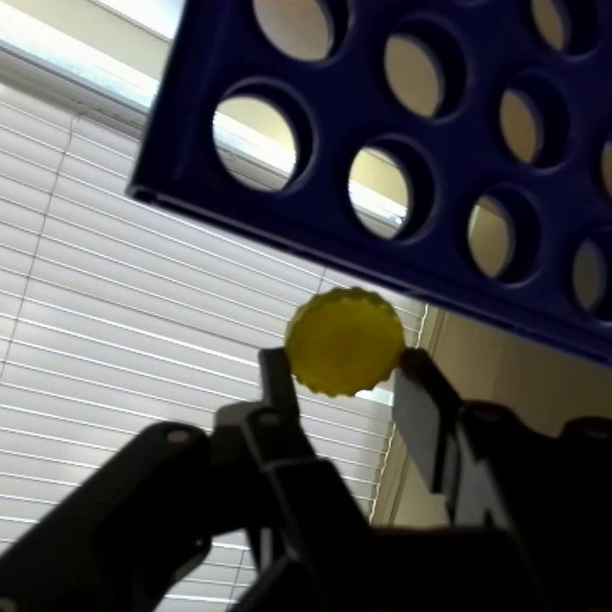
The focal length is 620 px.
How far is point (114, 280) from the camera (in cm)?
65.3
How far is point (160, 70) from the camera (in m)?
0.664
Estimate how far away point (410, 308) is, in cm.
82.4
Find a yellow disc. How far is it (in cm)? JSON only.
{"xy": [345, 332], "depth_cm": 16.0}
